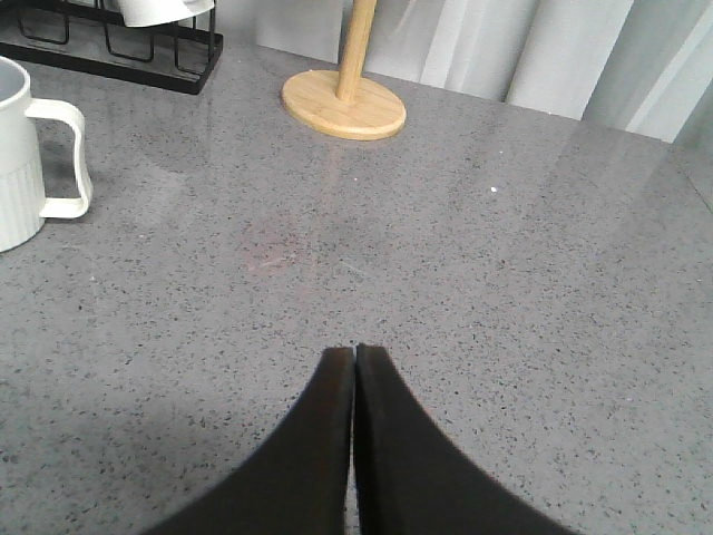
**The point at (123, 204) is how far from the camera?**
About 39.2 cm from the camera.

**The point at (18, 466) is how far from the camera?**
About 24.5 cm from the camera.

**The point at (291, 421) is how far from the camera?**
About 8.2 cm from the camera.

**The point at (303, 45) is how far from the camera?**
About 66.8 cm from the camera.

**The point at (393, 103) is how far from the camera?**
About 59.3 cm from the camera.

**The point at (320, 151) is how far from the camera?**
About 50.6 cm from the camera.

